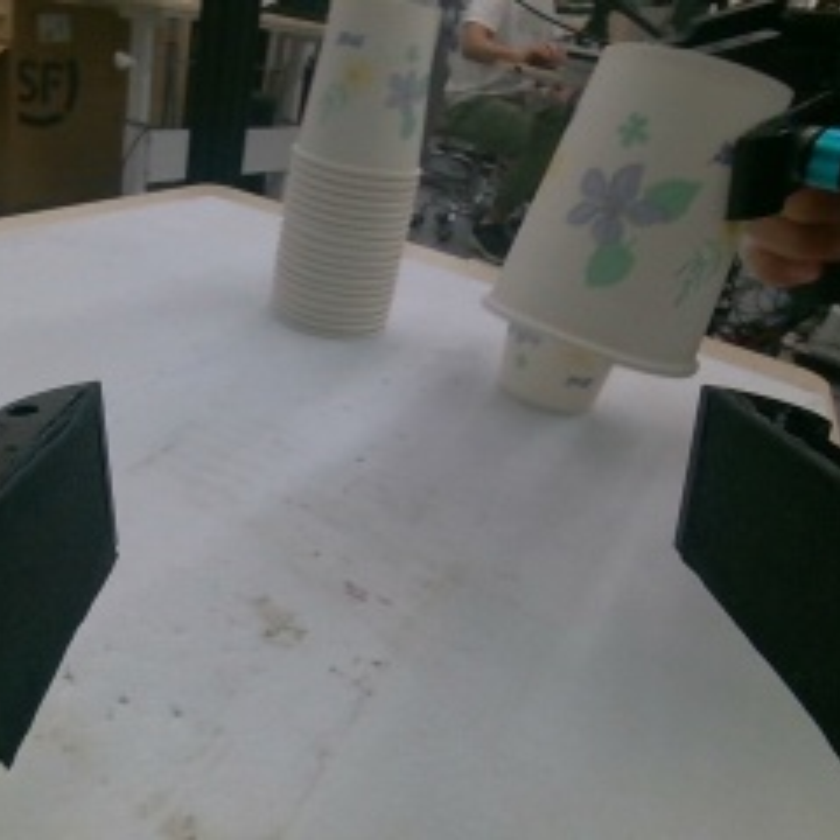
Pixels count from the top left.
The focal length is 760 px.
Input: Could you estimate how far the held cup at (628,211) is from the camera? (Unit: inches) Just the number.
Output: 8.1
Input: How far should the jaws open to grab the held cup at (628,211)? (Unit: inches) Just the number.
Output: 2.1
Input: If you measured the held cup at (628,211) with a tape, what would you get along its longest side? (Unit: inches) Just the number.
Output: 3.2
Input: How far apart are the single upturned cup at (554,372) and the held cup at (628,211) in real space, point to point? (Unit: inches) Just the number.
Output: 7.3
